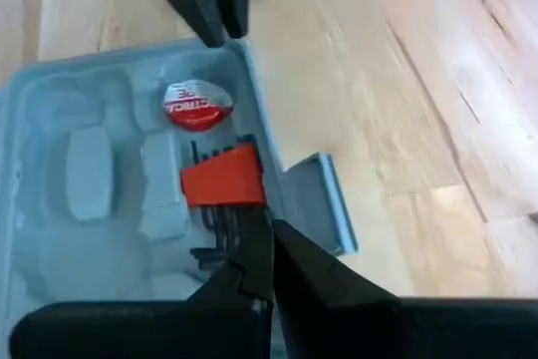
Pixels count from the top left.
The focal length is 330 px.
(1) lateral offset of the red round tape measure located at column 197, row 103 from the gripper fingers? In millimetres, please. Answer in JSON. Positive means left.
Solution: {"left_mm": 33}
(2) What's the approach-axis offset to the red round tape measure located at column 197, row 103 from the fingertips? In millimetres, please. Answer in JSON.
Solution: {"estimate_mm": 63}
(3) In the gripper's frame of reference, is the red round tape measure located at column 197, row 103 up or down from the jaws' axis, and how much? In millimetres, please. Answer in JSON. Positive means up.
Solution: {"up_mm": 35}
